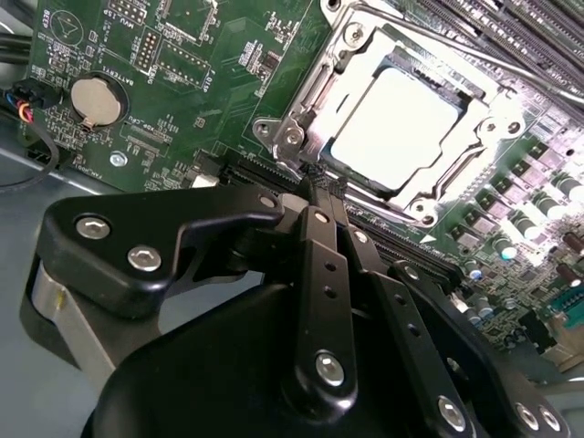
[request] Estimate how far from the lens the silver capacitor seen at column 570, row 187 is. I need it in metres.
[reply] The depth is 0.164 metres.
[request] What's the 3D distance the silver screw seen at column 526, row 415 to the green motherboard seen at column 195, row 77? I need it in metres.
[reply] Approximately 0.152 metres.
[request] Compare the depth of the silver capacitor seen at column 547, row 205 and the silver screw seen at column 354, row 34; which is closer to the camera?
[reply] I'd say the silver screw.
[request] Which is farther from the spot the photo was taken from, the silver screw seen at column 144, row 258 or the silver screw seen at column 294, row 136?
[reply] The silver screw seen at column 294, row 136 is the more distant one.
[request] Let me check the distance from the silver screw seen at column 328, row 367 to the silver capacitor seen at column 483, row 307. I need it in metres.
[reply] Estimated: 0.179 metres.
